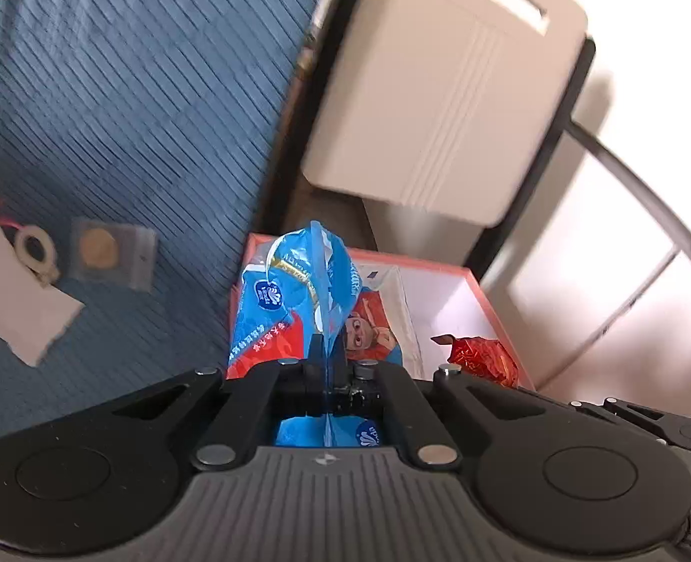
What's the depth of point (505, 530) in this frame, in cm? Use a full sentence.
Looking through the camera, point (505, 530) is about 4.3 cm away.

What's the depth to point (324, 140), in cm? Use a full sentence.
Point (324, 140) has a depth from the camera of 35.5 cm.

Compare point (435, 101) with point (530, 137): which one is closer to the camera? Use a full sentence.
Looking at point (435, 101) and point (530, 137), the camera sits closer to point (435, 101).

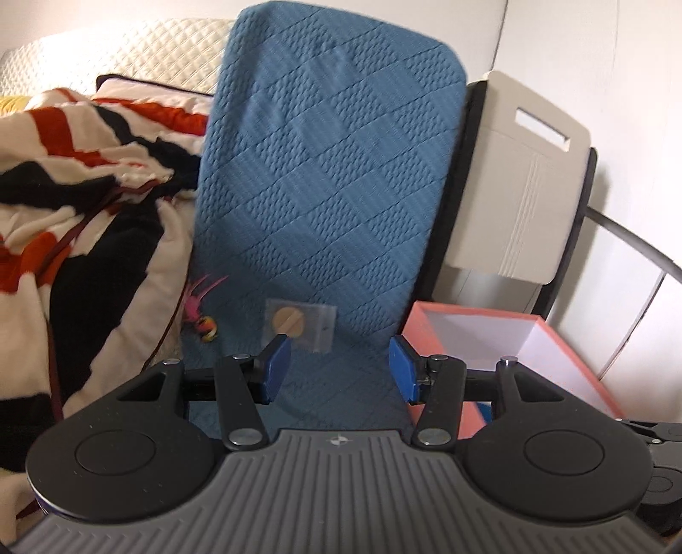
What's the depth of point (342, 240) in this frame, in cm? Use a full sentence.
Looking through the camera, point (342, 240) is about 47.0 cm away.

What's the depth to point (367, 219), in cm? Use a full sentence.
Point (367, 219) has a depth from the camera of 46.0 cm.

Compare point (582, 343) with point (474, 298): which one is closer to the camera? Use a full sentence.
Looking at point (582, 343) and point (474, 298), the camera sits closer to point (582, 343).

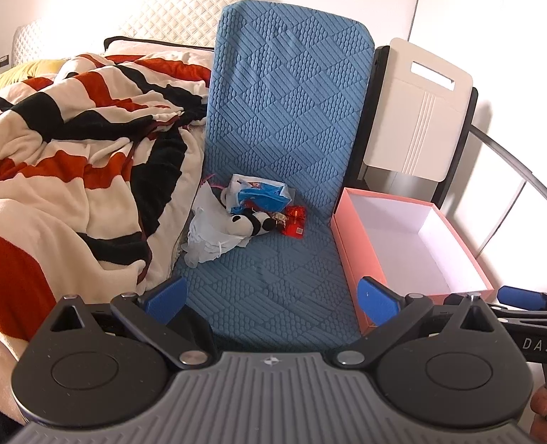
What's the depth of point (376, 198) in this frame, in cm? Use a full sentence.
Looking through the camera, point (376, 198) is about 66.1 cm away.

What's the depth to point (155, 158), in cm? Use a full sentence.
Point (155, 158) has a depth from the camera of 47.7 cm.

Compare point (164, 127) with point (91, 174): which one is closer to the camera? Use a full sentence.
Looking at point (164, 127) and point (91, 174), the camera sits closer to point (91, 174).

